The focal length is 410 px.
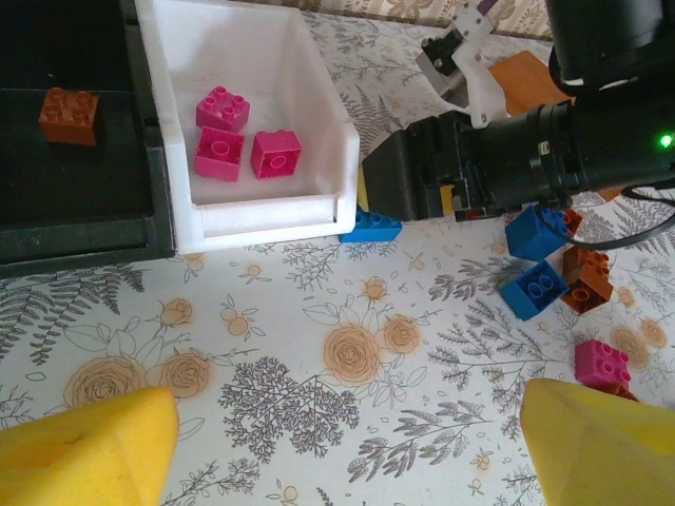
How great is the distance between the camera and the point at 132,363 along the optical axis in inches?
9.29

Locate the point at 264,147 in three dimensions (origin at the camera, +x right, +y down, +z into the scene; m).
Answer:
(-0.056, -0.078, 0.301)

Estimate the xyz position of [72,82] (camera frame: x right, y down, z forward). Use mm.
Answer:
(-203, -129, 307)

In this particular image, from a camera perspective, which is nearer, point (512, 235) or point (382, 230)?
point (382, 230)

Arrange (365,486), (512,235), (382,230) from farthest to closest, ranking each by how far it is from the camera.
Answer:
1. (512,235)
2. (382,230)
3. (365,486)

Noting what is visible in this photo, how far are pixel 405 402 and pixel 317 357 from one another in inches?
2.59

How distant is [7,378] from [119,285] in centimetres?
7.2

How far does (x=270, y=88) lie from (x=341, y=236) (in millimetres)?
159

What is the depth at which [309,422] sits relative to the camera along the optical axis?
24.9 centimetres

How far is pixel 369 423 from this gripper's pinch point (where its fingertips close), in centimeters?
18.2

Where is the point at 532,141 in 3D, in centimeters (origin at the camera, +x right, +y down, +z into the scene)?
(10.9, -6.4, 23.4)

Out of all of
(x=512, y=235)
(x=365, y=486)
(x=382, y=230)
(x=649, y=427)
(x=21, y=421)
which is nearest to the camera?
(x=649, y=427)

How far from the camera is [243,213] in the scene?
0.844 ft

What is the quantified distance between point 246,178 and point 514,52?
46.8cm

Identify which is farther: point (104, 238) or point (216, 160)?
point (216, 160)

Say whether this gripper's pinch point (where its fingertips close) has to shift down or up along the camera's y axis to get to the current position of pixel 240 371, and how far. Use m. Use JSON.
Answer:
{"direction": "down", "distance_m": 0.038}

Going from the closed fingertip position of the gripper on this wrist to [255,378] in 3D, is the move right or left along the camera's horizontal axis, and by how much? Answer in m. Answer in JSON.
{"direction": "left", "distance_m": 0.054}

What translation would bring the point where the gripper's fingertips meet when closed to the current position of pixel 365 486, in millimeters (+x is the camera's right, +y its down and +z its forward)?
(13, 103, 147)

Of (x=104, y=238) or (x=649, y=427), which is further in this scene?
(x=104, y=238)

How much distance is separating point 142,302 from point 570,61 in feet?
0.906

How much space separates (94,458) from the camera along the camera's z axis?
0.066 metres

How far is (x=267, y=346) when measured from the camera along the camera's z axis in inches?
10.41

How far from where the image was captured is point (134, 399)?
8.3 cm

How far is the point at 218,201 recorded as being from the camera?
0.303 meters

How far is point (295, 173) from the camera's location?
340 millimetres

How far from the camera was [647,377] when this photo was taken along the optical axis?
34.8 cm

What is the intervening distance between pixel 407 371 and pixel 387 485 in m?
0.073
